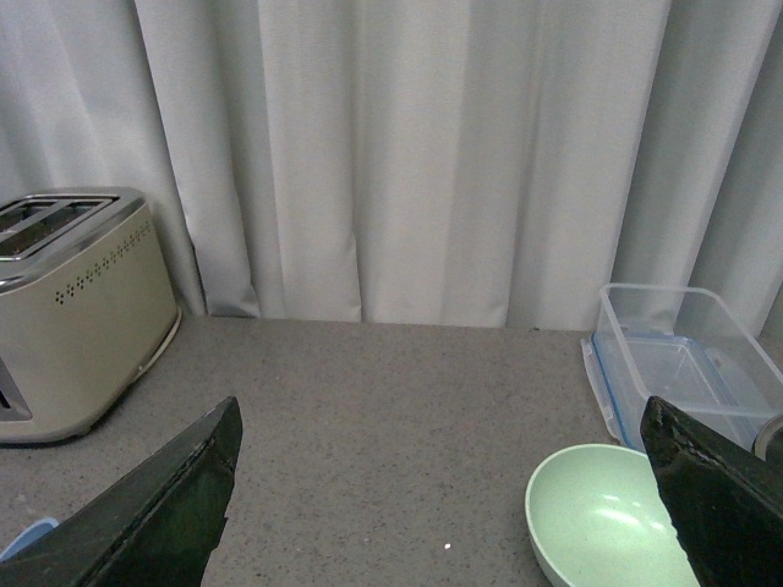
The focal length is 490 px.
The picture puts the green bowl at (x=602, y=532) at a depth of 38.2 cm.
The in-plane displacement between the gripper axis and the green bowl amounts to 15.8 cm to the right and 28.1 cm down.
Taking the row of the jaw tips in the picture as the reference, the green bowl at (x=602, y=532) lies below it.
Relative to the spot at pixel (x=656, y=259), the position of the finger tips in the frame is lower.
